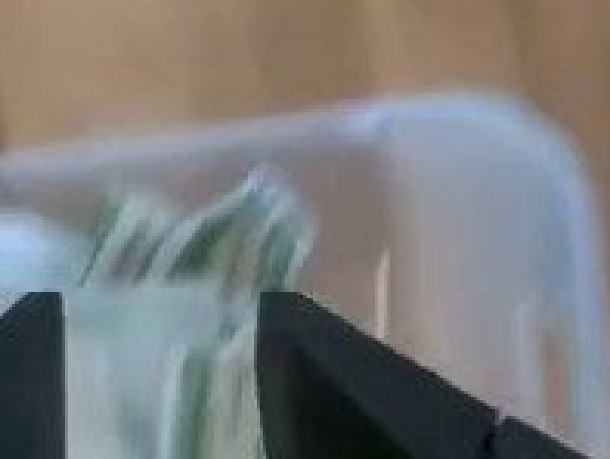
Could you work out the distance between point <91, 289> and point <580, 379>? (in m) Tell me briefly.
Close to 0.122m.

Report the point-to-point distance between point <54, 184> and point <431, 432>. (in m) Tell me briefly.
Straight line: 0.186m.

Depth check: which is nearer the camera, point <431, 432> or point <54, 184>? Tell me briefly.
Closer: point <431, 432>

